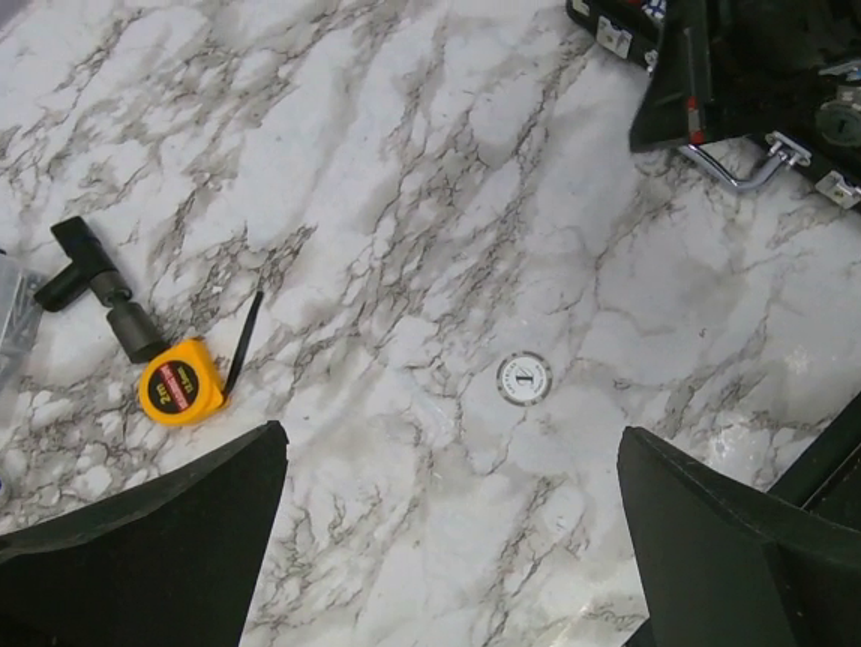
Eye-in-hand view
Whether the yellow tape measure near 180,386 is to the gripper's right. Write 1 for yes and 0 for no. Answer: 0
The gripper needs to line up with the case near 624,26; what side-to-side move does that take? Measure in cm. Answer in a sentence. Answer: The off-center distance of the case near 624,26 from the gripper centerline is 11.3 cm right.
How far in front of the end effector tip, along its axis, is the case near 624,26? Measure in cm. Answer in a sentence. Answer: The approach depth from the fingertips to the case near 624,26 is about 37.4 cm.
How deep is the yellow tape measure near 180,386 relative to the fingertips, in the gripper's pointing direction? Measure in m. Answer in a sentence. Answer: Projected onto the approach axis, the distance from the fingertips to the yellow tape measure near 180,386 comes to 0.183 m.
